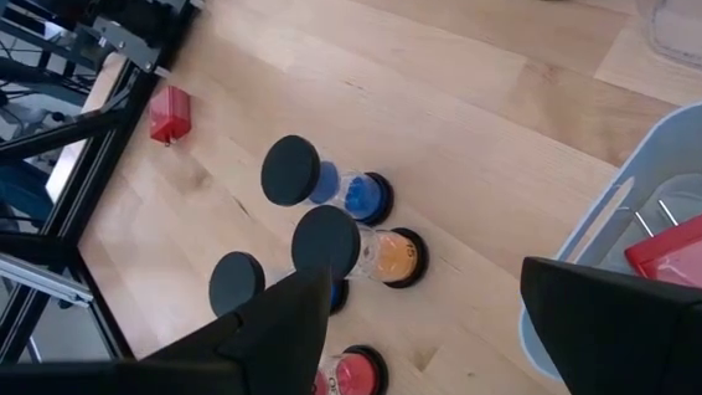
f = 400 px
Query: I'd like to know the width of the red block @ (170, 112).
1. 30 millimeters 2. 50 millimeters
Result: 2
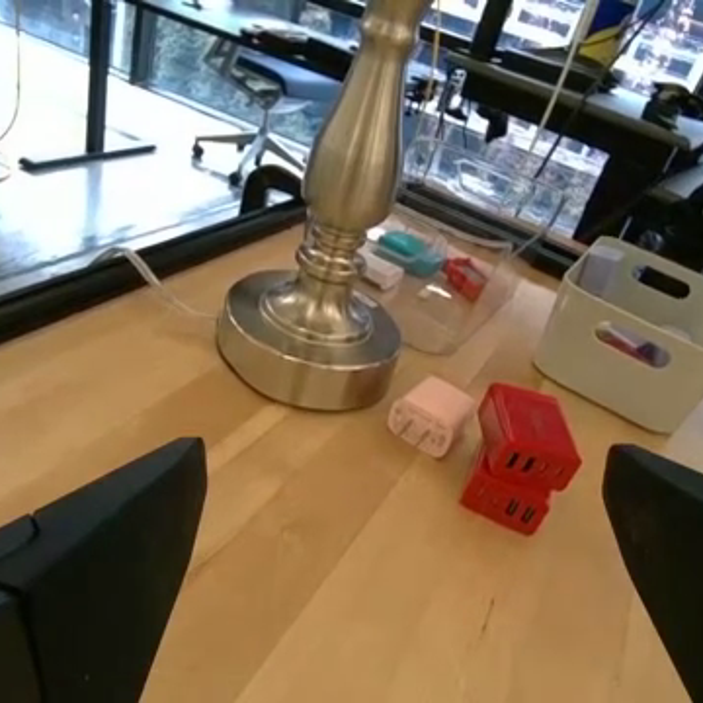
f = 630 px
Query: I'd like to know the width of the pink charger @ (430, 411).
1. 89 millimeters 2. 44 millimeters
Result: 2
